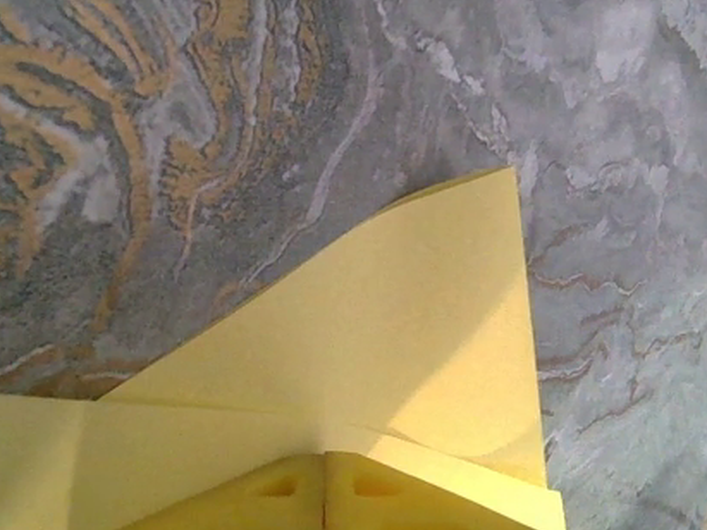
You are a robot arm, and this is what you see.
- line length pixel [614, 462] to pixel [563, 109] (mm): 115
- farther from viewpoint pixel [563, 109] vs pixel [585, 320]: pixel [585, 320]
- pixel [293, 451] depth value (mm): 88
- pixel [632, 312] distance to camera (mm): 170
